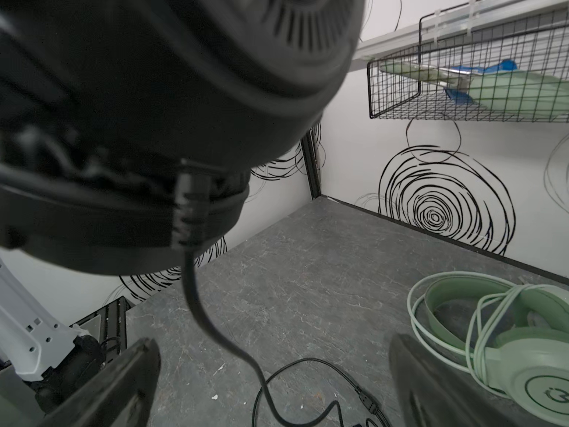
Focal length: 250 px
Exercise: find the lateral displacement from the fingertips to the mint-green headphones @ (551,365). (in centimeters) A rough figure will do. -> 30 cm right.
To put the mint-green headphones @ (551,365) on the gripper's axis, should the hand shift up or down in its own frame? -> You'd move down.
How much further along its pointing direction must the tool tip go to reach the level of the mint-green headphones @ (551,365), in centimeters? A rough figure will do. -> Around 10 cm to go.
